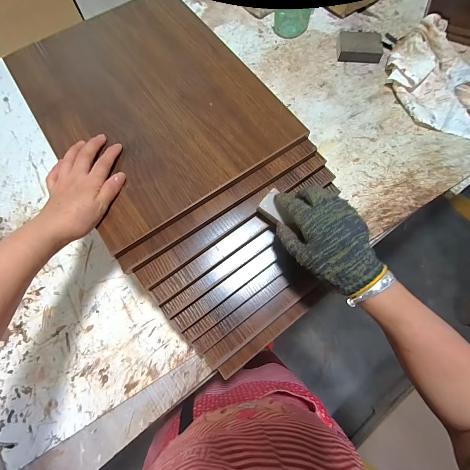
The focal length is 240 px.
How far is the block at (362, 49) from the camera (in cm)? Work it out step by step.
Opposite edges: (336, 47), (383, 47)
Physical size: about 11.2 cm
Size in pixels = 383 - 336 = 47 px
Depth = focal length * physical size / size in pixels = 240 * 11.2 / 47 = 57.2 cm
